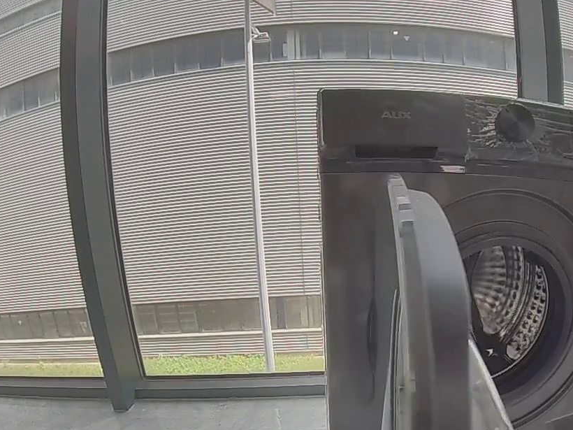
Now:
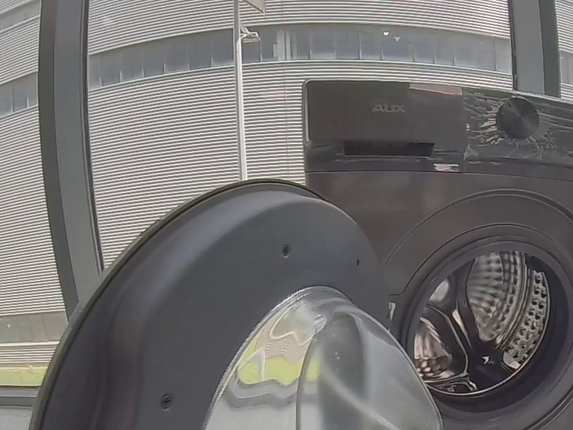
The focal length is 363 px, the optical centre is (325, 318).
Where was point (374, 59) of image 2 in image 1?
[382, 59]
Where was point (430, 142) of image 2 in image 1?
[433, 146]
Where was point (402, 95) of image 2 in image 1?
[408, 102]
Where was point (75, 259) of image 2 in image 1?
[96, 254]
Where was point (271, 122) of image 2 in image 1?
[281, 118]
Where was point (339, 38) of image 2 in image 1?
[347, 38]
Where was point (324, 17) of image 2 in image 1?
[333, 18]
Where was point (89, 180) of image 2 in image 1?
[105, 176]
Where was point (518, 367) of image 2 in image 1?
[519, 357]
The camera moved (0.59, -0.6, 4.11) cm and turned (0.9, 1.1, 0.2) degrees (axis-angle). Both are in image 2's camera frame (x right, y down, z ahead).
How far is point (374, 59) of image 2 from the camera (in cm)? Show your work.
Same point in image 1: (382, 59)
Lens distortion: too large to triangulate
Estimated depth ≈ 96.3 cm
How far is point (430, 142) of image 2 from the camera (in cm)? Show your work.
Same point in image 1: (433, 146)
Lens distortion: too large to triangulate
Estimated depth ≈ 43.7 cm
